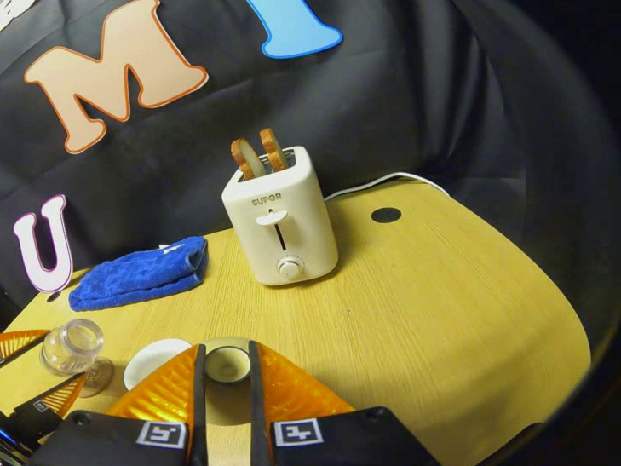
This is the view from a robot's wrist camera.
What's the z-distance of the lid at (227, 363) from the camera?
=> 4.8 in from the camera.
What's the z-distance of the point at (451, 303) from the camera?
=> 10.8 in from the camera.
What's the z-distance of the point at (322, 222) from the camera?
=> 13.5 in from the camera.
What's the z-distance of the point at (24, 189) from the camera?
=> 17.6 in from the camera.
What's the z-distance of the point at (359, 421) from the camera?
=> 2.8 in from the camera.
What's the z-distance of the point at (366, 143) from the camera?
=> 21.2 in from the camera.
